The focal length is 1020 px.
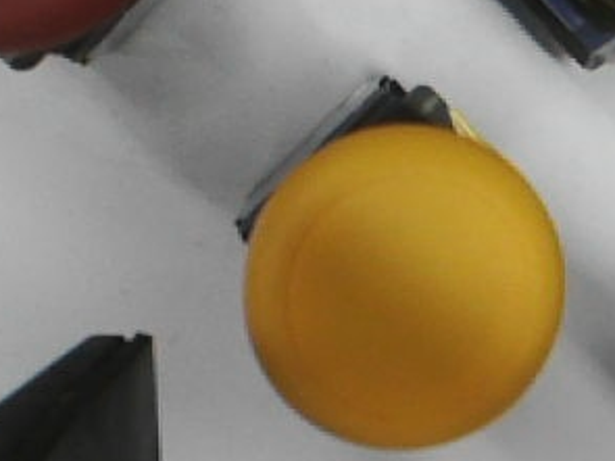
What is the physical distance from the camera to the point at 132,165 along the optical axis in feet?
0.624

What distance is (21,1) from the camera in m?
0.111

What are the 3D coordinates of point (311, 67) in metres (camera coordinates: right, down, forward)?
(0.001, -0.030, 0.187)

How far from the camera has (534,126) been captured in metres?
0.190

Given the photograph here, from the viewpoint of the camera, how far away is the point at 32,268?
19.3cm

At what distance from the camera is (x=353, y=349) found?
11.9cm

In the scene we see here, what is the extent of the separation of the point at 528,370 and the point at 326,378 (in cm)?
2.4

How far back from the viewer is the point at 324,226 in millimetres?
117

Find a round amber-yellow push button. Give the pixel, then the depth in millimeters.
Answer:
(405, 286), 118 millimeters

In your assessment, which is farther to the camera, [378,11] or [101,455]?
[378,11]

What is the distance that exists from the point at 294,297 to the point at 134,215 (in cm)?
8.0

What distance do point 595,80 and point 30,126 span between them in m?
0.104

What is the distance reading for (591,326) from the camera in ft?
0.649

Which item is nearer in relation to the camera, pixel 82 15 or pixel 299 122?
pixel 82 15

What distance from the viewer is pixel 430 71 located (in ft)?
0.617

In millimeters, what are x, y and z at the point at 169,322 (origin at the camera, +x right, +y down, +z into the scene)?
(-25, 17, 196)

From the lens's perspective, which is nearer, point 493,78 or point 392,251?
point 392,251

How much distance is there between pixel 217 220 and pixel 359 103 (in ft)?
0.128
